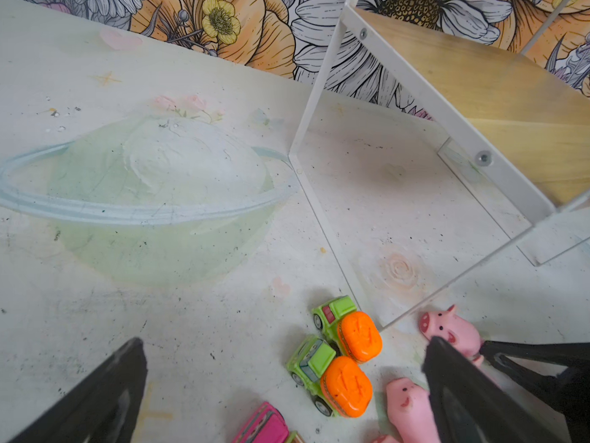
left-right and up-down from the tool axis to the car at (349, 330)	right by 0.05 metres and down by 0.08 metres
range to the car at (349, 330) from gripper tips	0.12 metres
